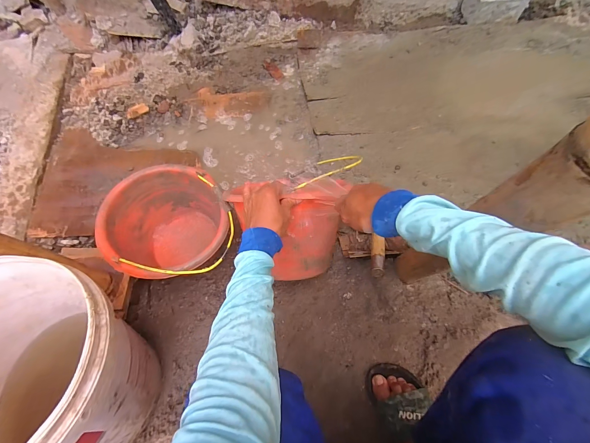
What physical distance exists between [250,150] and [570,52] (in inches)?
47.94

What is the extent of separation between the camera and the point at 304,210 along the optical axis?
20.27 inches

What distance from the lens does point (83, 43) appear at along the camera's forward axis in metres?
1.005

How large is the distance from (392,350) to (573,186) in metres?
0.480

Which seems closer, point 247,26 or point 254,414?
point 254,414

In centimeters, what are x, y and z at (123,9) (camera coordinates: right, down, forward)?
(-65.0, -80.2, 103.8)

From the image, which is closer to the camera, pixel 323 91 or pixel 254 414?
pixel 254 414

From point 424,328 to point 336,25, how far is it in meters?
1.130

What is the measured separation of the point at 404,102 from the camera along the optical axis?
0.983 m

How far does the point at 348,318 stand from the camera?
61.2 centimetres

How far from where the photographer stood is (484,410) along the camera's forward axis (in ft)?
0.770

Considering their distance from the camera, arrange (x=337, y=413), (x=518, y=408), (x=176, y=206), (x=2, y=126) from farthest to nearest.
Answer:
(x=2, y=126)
(x=176, y=206)
(x=337, y=413)
(x=518, y=408)

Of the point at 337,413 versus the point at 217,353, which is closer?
the point at 217,353

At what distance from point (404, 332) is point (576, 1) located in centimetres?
148.9

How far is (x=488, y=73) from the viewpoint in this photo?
1.032 metres

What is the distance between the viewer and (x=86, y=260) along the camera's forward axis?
2.083 ft

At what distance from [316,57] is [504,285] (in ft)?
3.360

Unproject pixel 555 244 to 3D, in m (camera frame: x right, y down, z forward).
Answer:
(0.212, 0.019, 0.223)

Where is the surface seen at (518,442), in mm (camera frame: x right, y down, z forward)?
(170, 168, 208)

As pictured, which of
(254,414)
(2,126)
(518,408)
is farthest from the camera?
(2,126)

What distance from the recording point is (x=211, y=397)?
0.274 metres

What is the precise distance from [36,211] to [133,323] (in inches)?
17.61

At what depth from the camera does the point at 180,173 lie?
0.670 metres
